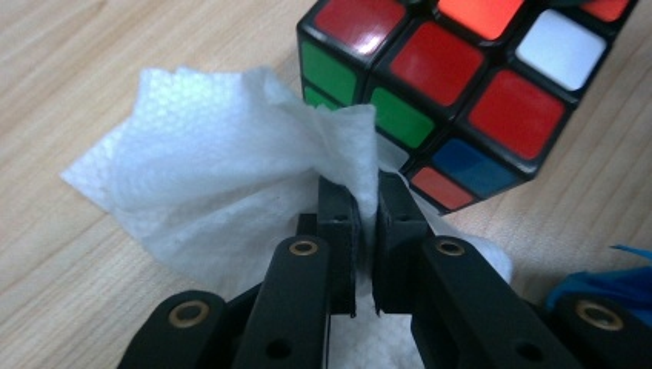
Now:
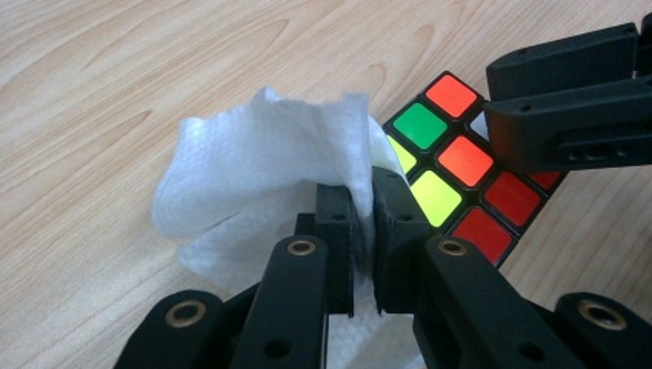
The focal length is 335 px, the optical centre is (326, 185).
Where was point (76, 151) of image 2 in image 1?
[16, 55]
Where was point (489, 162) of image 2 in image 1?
moved
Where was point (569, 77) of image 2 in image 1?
out of view
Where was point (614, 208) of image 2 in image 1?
out of view
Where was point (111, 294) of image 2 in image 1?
[77, 224]
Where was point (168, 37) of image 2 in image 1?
out of view
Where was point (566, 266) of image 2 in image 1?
out of view
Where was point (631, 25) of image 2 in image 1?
moved
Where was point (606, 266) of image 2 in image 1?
out of view
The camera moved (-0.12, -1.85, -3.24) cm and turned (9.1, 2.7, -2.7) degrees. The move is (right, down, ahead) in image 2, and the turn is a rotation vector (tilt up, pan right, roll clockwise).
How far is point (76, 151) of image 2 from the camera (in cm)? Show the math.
Match in image 1: (16, 55)
Lens distortion: small
With the camera's turn undone = (16, 55) rotated by (-9.1, -2.7, 2.7) degrees = (8, 94)
Disparity in x = 8 - 76 = -68 px
Pixels from centre = 8 - 326 = -318 px
Depth = (focal length · move right - pixels from centre · move ahead) / disparity = (335 · (-0.12) - (-318) · (-3.24)) / (-68) = (-40.2 - 1030.32) / (-68) = -1070.52 / (-68) = 15.7 cm
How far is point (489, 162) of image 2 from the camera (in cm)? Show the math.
Match in image 1: it moved, so can't triangulate
Depth ≈ 11.0 cm
